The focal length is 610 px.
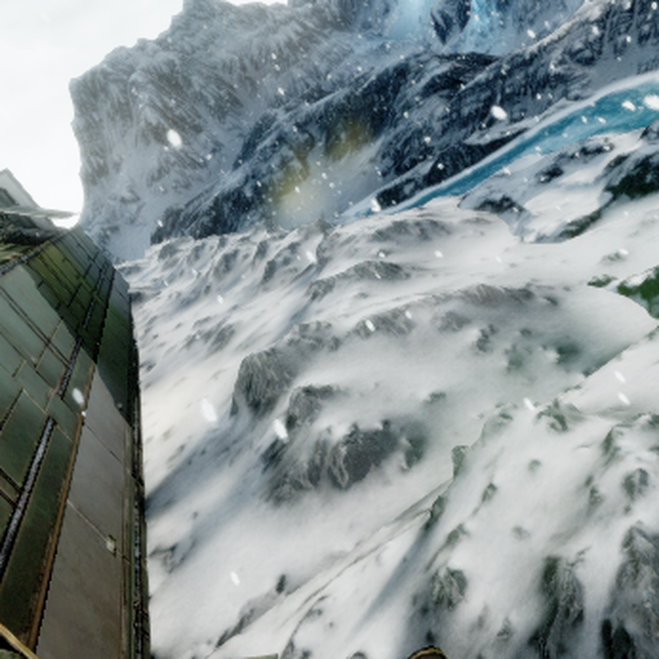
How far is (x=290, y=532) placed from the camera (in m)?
5.37

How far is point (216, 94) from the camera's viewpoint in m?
35.3

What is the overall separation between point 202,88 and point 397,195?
25347 mm

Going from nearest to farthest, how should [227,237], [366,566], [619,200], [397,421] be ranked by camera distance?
[366,566] → [397,421] → [619,200] → [227,237]

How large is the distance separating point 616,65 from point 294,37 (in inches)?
1026

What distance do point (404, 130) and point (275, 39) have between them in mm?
21528

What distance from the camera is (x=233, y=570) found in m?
5.32

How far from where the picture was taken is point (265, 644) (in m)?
4.50

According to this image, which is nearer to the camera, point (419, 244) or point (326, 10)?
point (419, 244)

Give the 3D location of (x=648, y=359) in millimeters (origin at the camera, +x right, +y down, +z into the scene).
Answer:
(2678, 226, 5002)

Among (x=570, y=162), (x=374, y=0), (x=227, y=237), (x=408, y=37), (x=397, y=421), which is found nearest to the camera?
(x=397, y=421)

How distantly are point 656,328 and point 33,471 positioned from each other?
542cm

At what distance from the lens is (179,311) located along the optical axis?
1471cm

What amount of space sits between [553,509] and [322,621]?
1.66 meters

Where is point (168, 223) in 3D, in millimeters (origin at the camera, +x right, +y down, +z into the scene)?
(-8038, -5564, 31234)

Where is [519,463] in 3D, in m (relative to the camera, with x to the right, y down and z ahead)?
(1.16, 0.78, 3.80)

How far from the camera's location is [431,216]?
10.5 meters

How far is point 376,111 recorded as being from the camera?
18895mm

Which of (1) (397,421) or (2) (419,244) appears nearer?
(1) (397,421)

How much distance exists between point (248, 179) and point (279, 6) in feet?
92.4

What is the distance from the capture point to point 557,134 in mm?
12272

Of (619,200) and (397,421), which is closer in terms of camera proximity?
(397,421)

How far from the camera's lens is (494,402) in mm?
5543
